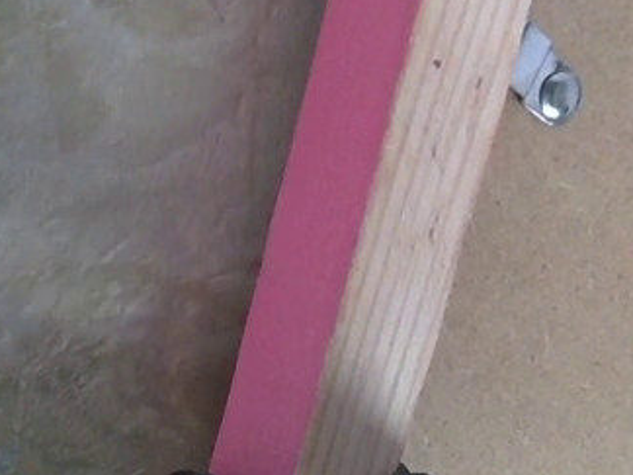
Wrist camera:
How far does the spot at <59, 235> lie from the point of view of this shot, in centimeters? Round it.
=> Estimated at 9 cm.
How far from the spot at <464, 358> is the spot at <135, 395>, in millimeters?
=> The distance is about 49 mm.
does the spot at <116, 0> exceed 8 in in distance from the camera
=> no
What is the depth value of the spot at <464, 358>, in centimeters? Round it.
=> About 12 cm.
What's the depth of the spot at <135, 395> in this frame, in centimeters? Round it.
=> It's about 10 cm away.
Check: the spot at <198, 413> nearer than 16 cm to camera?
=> yes
